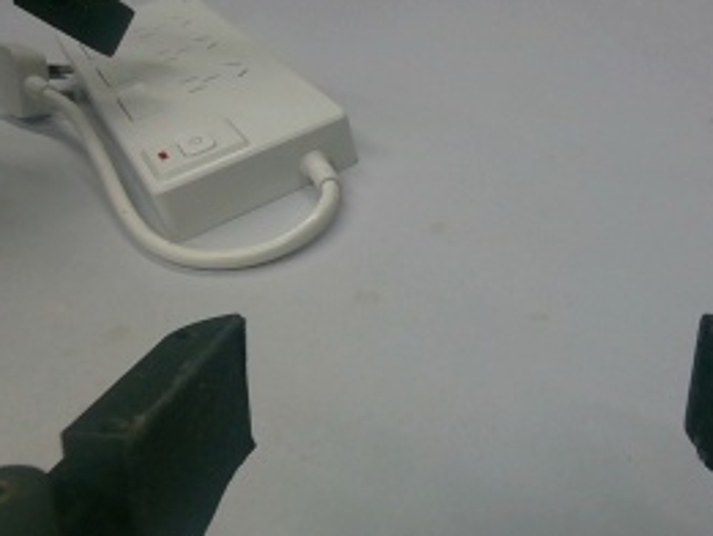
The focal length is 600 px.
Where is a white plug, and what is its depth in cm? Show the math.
Pixel: (15, 61)
Edges: (15, 46), (20, 119)
Size in the image = √((20 - 15)² + (119 - 46)²) = 73 px
True size ≈ 3.7 cm
Depth = focal length × true size / size in the image = 600 × 3.7 / 73 = 30.4 cm
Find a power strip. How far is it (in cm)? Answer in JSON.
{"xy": [217, 121], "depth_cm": 25.4}
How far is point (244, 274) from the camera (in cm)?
22.0
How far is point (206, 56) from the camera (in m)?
0.310
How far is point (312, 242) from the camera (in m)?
0.230
